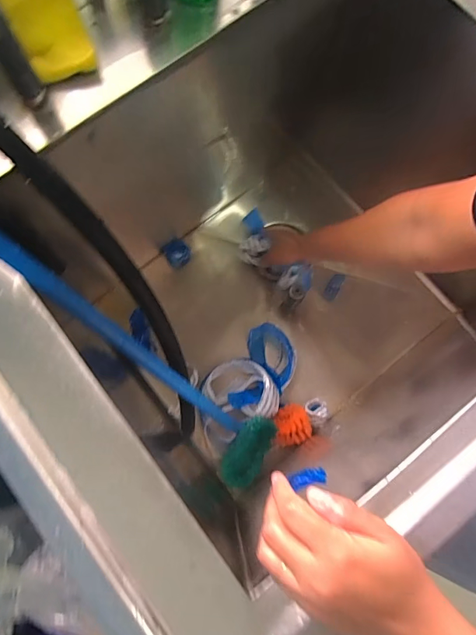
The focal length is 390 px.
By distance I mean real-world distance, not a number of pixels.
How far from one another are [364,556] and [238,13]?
19.87 inches

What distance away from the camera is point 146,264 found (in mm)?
724

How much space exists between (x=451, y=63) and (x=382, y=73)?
108 millimetres

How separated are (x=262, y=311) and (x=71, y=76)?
0.459 metres

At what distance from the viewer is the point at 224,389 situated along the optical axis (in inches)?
26.38

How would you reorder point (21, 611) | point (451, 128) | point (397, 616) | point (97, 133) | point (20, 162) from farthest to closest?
point (451, 128)
point (97, 133)
point (21, 611)
point (20, 162)
point (397, 616)

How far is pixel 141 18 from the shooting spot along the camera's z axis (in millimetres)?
413

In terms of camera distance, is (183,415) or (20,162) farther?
(183,415)

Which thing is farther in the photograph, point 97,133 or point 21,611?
point 97,133

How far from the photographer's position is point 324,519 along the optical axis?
0.260m

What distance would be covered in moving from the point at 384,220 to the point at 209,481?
0.444 metres

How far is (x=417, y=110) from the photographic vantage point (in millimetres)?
739

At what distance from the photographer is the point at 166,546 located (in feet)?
0.943

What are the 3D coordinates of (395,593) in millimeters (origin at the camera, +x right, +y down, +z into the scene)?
(97, 175, 241)

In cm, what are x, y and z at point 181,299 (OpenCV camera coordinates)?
(-10.9, -2.9, 70.9)

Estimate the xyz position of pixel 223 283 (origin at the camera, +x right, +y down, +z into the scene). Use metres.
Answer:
(-0.031, -0.060, 0.727)

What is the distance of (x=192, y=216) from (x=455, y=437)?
0.608 metres

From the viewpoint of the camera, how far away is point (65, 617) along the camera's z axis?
1.089 ft

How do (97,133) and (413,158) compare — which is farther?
(413,158)

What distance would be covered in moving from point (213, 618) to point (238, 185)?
67.6 centimetres

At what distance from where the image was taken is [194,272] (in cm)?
72.5

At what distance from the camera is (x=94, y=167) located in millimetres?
444

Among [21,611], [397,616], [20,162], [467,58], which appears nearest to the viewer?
[397,616]
